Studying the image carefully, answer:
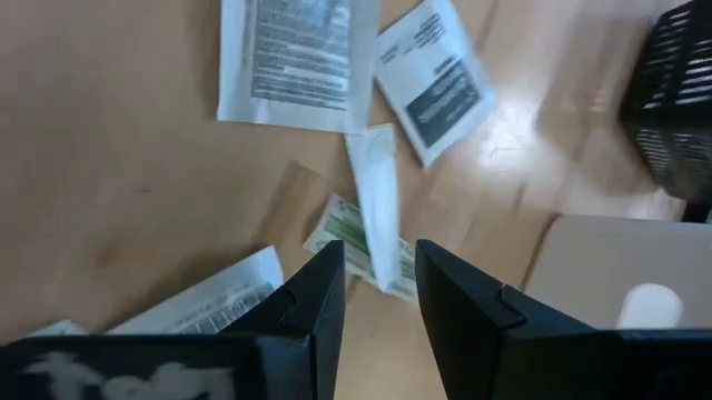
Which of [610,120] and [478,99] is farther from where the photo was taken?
[610,120]

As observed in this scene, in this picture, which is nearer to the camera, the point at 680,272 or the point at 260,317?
the point at 260,317

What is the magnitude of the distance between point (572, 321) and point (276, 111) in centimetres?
9.2

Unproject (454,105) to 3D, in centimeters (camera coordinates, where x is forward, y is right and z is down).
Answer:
(15.2, 4.2, -3.9)

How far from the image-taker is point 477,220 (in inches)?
6.99

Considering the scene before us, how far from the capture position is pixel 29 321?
0.282ft

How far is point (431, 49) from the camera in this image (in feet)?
0.464

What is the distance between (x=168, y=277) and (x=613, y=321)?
189mm

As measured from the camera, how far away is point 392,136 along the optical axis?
5.44 inches

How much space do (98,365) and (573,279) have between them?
0.692 ft

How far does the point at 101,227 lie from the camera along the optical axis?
91 millimetres

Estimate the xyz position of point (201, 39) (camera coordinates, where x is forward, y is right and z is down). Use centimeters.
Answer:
(9.8, -4.1, -4.3)

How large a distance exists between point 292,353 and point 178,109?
78mm

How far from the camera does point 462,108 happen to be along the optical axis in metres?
0.155

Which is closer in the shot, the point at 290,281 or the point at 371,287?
the point at 290,281

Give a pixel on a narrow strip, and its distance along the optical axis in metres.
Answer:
[374,200], 0.136 metres

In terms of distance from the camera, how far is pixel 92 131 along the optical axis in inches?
3.43

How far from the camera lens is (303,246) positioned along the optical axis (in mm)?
124
